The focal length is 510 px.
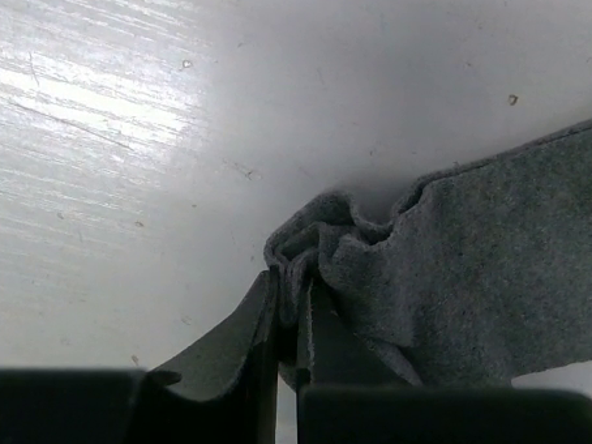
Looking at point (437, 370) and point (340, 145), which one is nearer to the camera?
point (340, 145)

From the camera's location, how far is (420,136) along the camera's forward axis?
14.2 centimetres

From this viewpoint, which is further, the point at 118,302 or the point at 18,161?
the point at 118,302

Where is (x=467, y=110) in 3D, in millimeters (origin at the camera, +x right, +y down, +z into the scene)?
(47, -31, 139)

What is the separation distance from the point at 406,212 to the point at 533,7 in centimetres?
6.3

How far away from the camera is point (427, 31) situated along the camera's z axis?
13.0 cm

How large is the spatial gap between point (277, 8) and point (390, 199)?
61mm

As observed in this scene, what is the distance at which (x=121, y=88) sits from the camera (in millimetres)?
133

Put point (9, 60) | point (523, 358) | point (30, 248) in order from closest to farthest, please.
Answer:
point (9, 60) < point (30, 248) < point (523, 358)

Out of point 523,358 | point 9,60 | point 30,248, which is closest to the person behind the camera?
point 9,60

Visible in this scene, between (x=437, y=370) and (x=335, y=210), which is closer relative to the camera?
(x=335, y=210)

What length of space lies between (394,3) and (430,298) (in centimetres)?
8.9

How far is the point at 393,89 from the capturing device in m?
0.136

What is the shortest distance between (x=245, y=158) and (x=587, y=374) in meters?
0.149

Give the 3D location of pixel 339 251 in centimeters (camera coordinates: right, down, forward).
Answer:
(1.3, 0.9, 15.0)

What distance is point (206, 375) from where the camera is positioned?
0.076m

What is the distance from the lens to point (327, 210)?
0.150 m

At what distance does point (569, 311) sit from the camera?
167mm

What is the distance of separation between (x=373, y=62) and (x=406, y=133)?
0.022 meters

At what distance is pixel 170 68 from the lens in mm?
131

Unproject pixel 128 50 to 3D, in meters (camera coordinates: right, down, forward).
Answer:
(-0.042, -0.043, 0.129)

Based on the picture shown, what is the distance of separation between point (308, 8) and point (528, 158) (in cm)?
7.5

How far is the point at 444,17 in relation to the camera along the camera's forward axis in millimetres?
128
